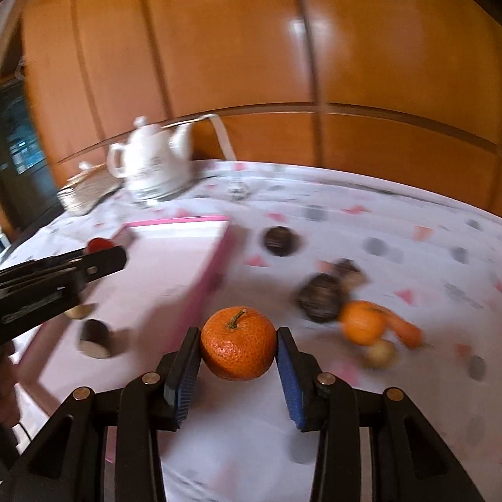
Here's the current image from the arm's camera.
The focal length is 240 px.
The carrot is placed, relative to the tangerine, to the right in this shot.
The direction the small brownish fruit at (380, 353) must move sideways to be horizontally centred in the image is left.
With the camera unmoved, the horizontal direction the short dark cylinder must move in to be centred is right.
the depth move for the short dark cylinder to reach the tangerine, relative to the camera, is closer
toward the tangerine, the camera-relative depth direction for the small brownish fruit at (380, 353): closer
